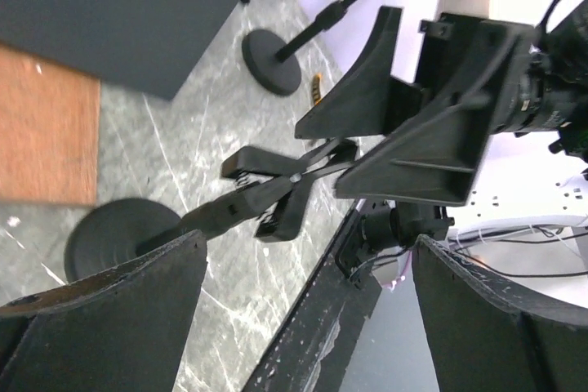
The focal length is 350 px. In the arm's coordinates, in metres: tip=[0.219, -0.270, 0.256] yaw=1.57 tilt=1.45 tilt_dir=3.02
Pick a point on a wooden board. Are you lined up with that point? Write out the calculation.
Wooden board: pixel (39, 98)
Where the gripper would land if lowered vertically: (112, 314)
Error right in the picture ≈ -0.109 m
Error up in the picture ≈ 0.155 m
Picture right, in the arm's axes = (cos(yaw), sin(yaw)) = (cos(1.57), sin(1.57)) = (0.001, 1.000)
Picture up, in the arm's axes = (-sin(yaw), cos(yaw)) = (-1.000, 0.001)
Move = error right × picture right + error up × picture up = -0.109 × (0.001, 1.000) + 0.155 × (-1.000, 0.001) = (-0.155, -0.109) m
Target = tip + move = (0.219, -0.270) + (-0.155, -0.109) = (0.064, -0.379) m
Distance to move = √((-0.155)² + (-0.109)²) = 0.189 m
Lined up (within 0.02 m)? 0.189 ≥ 0.02, so no
